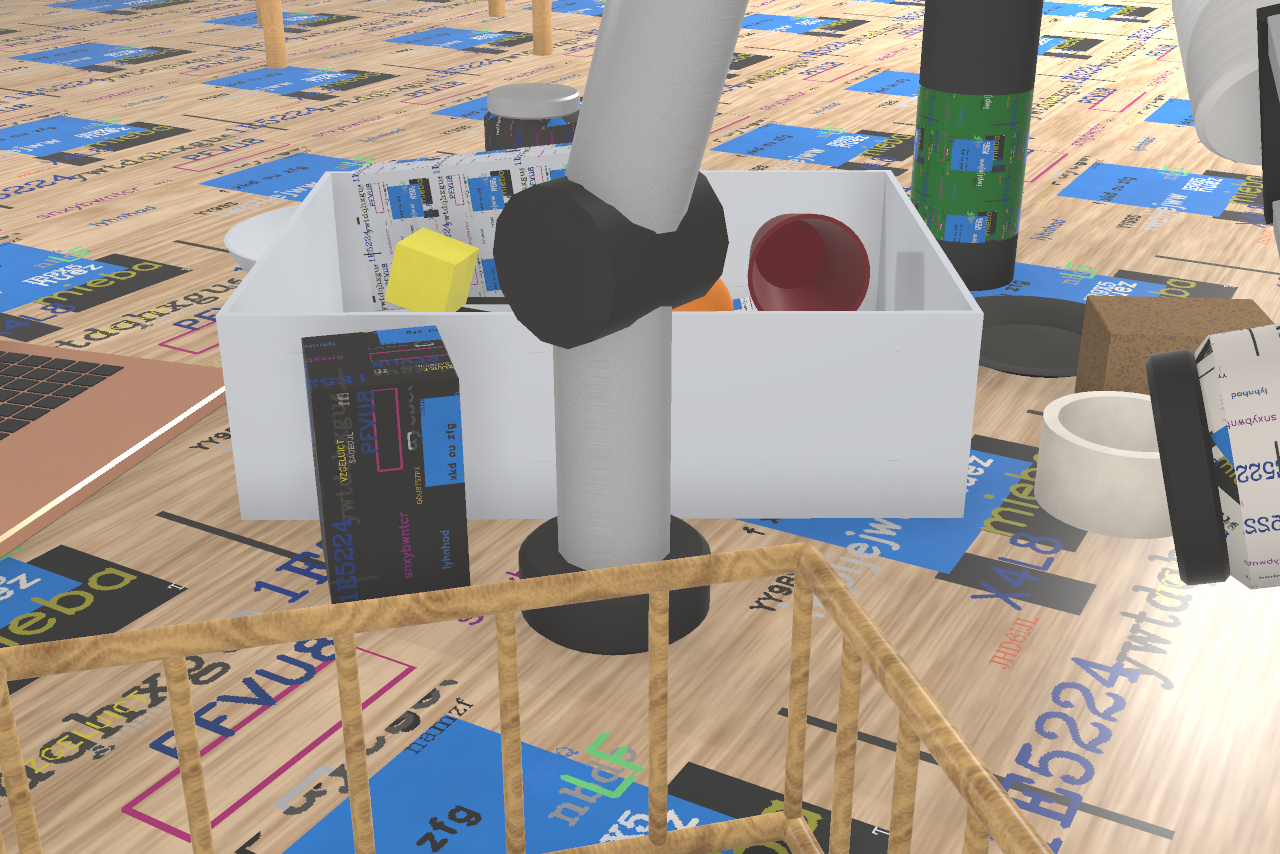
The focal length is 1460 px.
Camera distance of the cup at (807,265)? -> 99.4 cm
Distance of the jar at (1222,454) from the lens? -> 43.3 cm
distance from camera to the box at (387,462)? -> 69.3 cm
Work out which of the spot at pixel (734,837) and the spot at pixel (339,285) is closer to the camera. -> the spot at pixel (734,837)
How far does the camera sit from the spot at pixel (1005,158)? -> 112.5 cm
